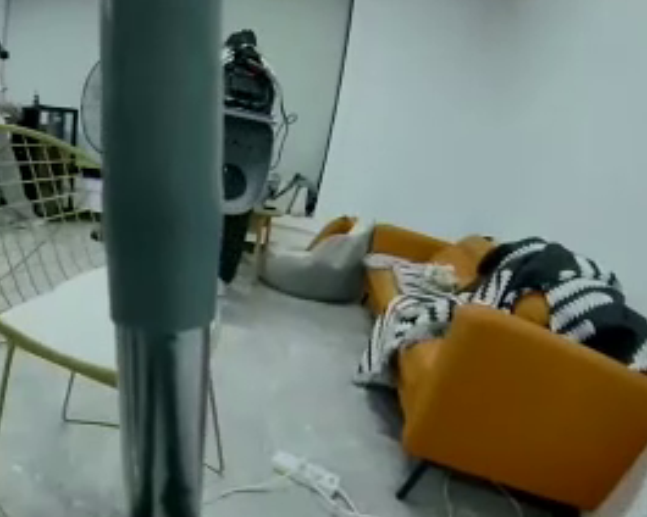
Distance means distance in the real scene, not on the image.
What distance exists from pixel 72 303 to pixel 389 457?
3.460 ft

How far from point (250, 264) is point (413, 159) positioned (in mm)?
1469

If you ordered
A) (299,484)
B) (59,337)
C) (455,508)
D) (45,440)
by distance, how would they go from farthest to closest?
(455,508), (299,484), (45,440), (59,337)

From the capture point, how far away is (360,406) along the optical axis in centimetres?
137.1

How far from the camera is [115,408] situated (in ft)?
2.903

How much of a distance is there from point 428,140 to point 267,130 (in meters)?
1.749

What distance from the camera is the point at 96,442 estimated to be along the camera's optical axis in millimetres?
733

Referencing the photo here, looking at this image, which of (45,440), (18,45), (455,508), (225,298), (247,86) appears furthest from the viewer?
(18,45)

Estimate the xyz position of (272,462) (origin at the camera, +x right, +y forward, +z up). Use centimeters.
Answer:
(-10.7, 91.7, -54.8)

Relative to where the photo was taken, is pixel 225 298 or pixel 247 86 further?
pixel 225 298

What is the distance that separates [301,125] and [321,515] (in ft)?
9.851

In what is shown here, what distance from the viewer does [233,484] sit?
31.26 inches

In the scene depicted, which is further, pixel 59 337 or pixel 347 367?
pixel 347 367

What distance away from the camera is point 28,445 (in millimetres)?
622

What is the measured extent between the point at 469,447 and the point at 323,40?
314.6 cm

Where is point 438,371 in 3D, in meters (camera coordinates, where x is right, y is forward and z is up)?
(0.288, 0.923, -0.261)

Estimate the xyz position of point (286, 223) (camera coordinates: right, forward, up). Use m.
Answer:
(-0.294, 3.181, 0.296)

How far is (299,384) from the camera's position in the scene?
1.376 meters

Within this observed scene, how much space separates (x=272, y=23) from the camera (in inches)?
120.63

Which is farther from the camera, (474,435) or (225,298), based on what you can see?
(225,298)

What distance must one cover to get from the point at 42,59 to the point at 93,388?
12.776 ft

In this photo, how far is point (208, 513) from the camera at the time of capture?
0.679 m

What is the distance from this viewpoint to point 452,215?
2.991 m
